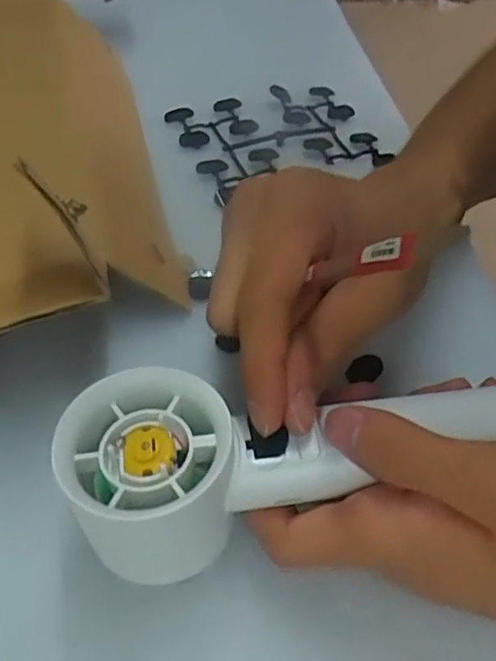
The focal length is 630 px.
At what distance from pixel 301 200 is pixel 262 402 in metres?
0.067

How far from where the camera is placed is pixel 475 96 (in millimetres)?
331

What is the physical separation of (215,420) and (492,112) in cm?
21.6

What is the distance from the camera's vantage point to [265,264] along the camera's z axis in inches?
8.09

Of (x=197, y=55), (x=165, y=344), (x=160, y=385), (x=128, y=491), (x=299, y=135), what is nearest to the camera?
(x=128, y=491)

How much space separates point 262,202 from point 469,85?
0.197m

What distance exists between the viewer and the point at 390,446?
0.640ft

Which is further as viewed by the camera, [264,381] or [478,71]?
[478,71]

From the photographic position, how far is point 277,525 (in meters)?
0.212

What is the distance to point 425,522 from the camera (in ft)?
0.606

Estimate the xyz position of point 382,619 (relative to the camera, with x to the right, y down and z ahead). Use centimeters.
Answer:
(4.7, 10.0, 22.0)

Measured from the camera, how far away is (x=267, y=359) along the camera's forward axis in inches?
7.82

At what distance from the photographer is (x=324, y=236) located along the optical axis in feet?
0.676

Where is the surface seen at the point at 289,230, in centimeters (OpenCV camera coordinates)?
(1.3, -3.2, 20.3)

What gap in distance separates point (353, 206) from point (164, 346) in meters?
0.120

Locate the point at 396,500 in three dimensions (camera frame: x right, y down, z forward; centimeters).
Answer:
(4.5, 5.2, 19.4)

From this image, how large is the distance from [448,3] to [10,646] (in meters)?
2.522

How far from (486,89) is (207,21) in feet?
1.886

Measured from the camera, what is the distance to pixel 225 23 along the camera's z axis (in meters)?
0.836

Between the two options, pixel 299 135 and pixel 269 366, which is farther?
pixel 299 135

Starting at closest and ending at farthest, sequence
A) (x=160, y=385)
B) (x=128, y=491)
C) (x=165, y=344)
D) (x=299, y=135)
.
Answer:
(x=128, y=491) → (x=160, y=385) → (x=165, y=344) → (x=299, y=135)

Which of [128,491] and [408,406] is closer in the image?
[128,491]

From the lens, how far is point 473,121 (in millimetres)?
307
